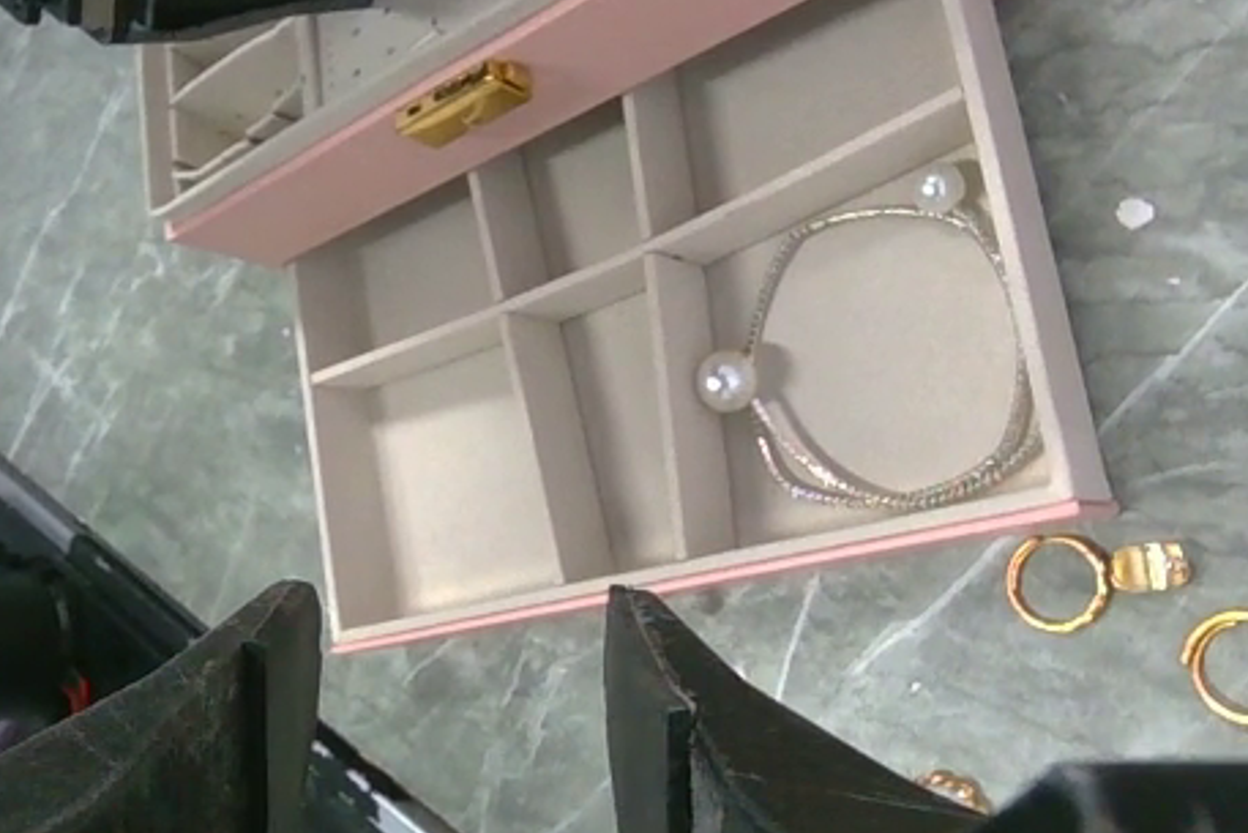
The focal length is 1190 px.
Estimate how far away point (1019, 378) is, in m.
0.26
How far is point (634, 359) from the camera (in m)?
0.32
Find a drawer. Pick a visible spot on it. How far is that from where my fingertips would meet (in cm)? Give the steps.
Where the fingertips would meet: at (458, 618), depth ≈ 14.9 cm
Drawer: at (536, 473), depth ≈ 31.5 cm
Forward = object depth − fingertip depth = 31.5 − 14.9 = 16.6 cm
Right of the fingertips ≈ 1.4 cm
Down from the fingertips ≈ -1.8 cm
Distance = √(forward² + right² + down²) = √(16.6² + 1.4² + (-1.8)²) = 16.8 cm
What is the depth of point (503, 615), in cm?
32.1
